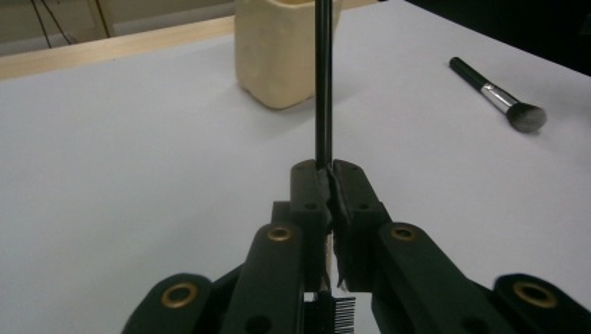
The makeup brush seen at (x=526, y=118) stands 23 mm high.
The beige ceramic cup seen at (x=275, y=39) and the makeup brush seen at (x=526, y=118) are 307 mm apart.
